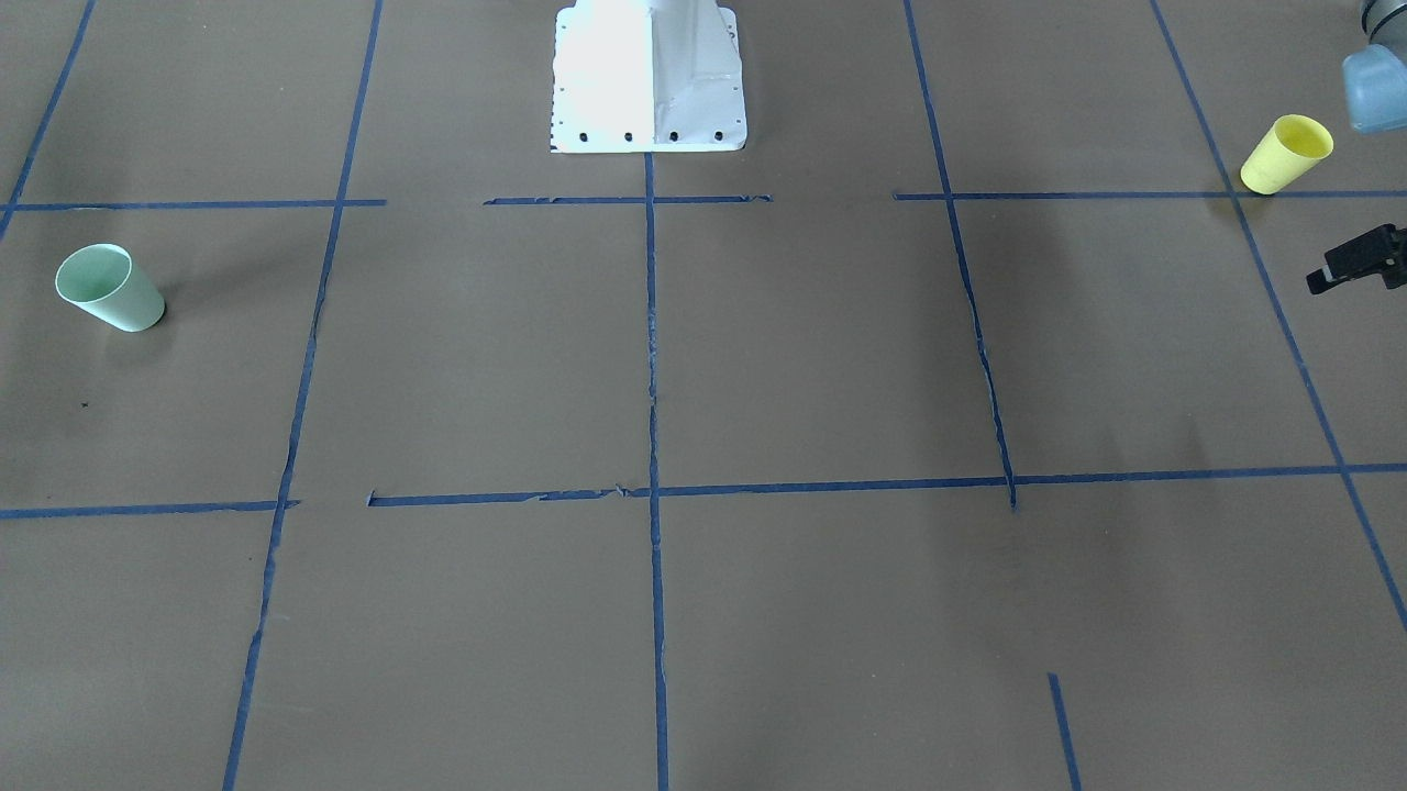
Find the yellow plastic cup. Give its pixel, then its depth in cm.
(1294, 145), 99.8 cm
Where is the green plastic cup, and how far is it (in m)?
(104, 280), 0.866 m
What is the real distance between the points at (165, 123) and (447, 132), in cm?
37.1
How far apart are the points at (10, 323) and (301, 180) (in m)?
0.358
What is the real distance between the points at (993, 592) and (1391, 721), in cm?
41.0
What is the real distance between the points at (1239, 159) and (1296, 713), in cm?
73.5
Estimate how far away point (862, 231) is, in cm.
99.4
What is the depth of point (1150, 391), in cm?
91.8
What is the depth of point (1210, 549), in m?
0.842
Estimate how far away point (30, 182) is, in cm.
96.3
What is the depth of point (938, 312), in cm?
95.3
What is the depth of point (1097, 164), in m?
1.059
